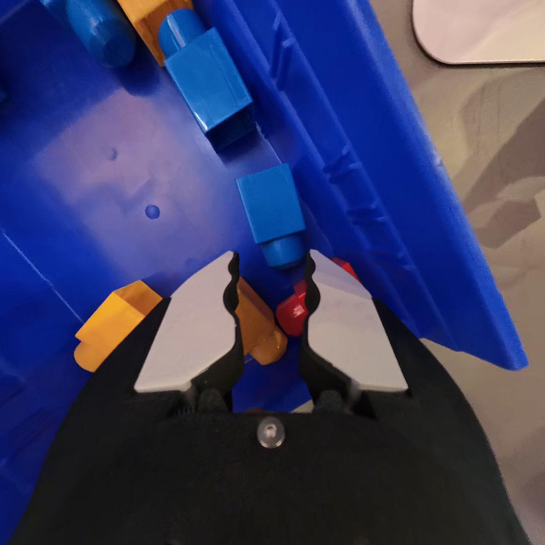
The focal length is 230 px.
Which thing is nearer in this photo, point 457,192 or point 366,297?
point 366,297

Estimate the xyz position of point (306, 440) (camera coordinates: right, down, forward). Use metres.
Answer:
(0.007, 0.035, 0.048)

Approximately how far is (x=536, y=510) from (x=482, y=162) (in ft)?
1.13

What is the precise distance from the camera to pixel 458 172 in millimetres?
163

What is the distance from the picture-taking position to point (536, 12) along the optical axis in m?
0.14

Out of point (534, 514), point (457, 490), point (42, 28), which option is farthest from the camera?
point (534, 514)

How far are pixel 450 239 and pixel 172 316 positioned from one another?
0.312 ft

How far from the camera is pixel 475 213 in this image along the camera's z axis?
6.67 inches

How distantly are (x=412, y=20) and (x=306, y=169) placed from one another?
0.410 feet

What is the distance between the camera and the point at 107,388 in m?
0.06

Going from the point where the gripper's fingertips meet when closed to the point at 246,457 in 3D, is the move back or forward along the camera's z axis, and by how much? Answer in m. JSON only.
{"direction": "back", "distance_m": 0.097}

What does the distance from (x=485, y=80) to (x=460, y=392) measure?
20.6cm

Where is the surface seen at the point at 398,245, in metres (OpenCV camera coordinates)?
(0.052, -0.011, 0.094)

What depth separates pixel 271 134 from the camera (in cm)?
14.1

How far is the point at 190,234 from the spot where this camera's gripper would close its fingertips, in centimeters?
6.3

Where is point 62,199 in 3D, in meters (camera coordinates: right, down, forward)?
(-0.141, -0.049, 0.153)

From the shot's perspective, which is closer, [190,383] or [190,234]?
[190,383]

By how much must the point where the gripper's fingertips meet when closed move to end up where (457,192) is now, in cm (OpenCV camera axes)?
(13.4, -4.8, 2.3)

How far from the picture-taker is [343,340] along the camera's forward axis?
2.92 inches

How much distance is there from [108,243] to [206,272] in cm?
10.2

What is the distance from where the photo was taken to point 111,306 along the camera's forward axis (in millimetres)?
136

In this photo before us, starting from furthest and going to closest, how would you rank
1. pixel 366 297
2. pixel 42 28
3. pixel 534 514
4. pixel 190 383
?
pixel 534 514, pixel 42 28, pixel 366 297, pixel 190 383

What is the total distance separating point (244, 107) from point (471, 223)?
0.18 m

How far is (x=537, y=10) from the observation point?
0.14 meters

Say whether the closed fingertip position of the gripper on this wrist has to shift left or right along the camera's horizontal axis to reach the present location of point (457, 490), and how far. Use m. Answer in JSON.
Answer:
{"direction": "right", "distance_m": 0.034}

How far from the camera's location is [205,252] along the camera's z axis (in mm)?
165
